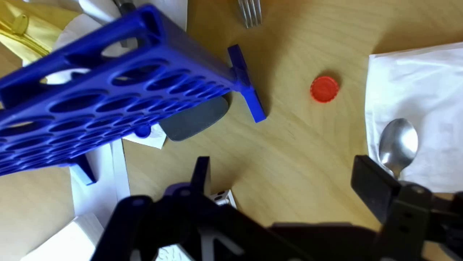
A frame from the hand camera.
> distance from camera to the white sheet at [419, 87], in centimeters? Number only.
29.5
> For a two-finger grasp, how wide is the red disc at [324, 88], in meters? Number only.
0.032
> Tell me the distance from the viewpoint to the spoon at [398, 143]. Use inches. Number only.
11.6
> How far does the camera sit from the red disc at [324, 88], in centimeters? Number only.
32.0
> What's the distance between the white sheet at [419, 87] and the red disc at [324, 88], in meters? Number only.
0.101
